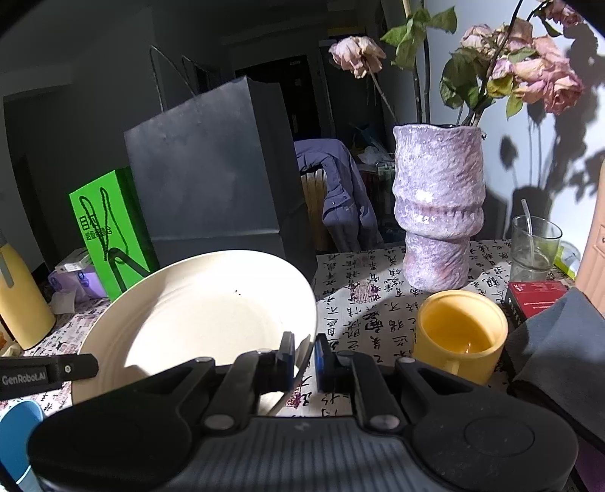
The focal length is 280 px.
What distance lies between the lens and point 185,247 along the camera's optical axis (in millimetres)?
423

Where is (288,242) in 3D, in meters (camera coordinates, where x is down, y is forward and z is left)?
(-0.043, 0.382, 0.020)

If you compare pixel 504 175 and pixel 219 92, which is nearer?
pixel 219 92

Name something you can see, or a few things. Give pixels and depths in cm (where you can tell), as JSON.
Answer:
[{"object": "glass", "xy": [533, 246]}, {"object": "yellow mug", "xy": [458, 333], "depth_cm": 29.0}, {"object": "purple vase", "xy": [438, 204], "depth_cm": 31.7}, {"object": "red box", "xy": [536, 298], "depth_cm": 28.1}]

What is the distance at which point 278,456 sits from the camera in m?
0.05

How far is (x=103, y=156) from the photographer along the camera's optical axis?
2.25 m

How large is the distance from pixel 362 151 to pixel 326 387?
2203mm

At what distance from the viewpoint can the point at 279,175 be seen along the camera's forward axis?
0.35 meters

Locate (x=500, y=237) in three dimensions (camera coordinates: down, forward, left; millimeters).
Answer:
(-112, 723, -622)

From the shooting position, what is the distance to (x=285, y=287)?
19.8 centimetres

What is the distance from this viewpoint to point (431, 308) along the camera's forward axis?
276mm

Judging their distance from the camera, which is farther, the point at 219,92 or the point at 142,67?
the point at 142,67

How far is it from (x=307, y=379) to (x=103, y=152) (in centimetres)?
319.9

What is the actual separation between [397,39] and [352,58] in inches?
5.81

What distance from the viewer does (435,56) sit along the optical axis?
0.89 m

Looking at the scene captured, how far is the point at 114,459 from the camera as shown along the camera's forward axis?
0.04 m

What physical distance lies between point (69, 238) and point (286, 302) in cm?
335.7

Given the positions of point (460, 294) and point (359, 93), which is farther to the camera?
point (359, 93)
